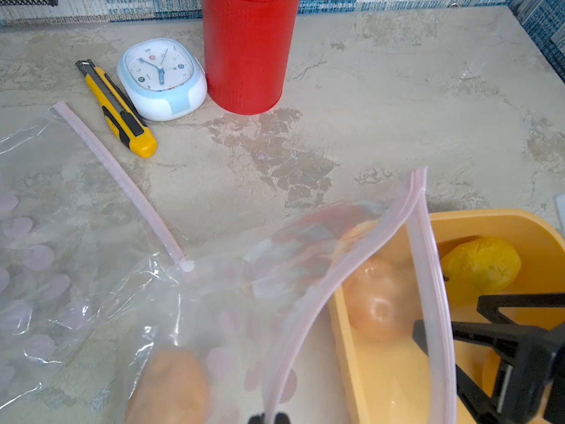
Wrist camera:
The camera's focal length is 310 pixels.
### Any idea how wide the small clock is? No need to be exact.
95 mm.

